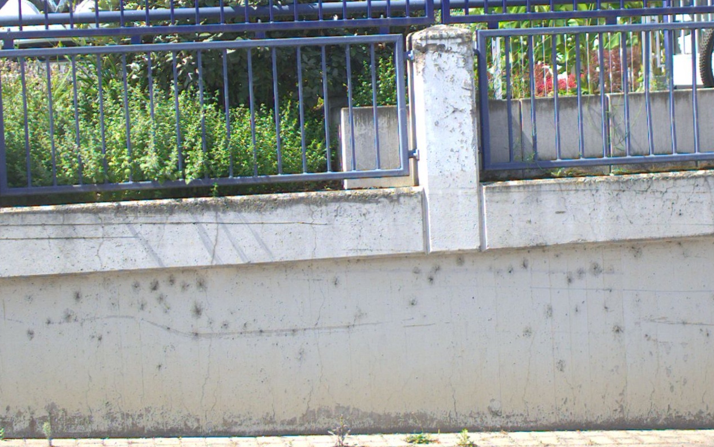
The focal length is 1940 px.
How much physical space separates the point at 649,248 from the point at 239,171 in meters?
2.24

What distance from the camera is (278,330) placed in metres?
10.2

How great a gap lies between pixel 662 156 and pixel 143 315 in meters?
2.98

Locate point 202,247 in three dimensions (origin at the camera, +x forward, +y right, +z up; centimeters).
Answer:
(1004, -80, -12)

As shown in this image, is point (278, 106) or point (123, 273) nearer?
point (123, 273)

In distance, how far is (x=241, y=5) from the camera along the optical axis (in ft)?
34.7

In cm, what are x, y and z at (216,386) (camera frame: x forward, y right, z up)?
(1020, -74, -85)

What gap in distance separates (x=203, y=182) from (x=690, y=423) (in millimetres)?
2941

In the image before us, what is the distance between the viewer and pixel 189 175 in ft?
33.3

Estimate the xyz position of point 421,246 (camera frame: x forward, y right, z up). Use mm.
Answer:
(10171, 340, -117)

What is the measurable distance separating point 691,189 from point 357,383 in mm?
2059

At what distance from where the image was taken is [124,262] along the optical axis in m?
9.99

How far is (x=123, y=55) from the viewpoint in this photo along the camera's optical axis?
1003 cm

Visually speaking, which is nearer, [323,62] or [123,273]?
[123,273]

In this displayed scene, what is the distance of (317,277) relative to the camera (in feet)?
33.5

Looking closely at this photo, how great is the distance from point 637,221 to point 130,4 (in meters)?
3.19

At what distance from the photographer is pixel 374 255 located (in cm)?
1017

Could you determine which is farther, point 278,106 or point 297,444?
point 278,106

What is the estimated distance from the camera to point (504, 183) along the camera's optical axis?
1056 cm

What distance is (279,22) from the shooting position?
10.5m

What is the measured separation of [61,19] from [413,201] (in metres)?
3.04
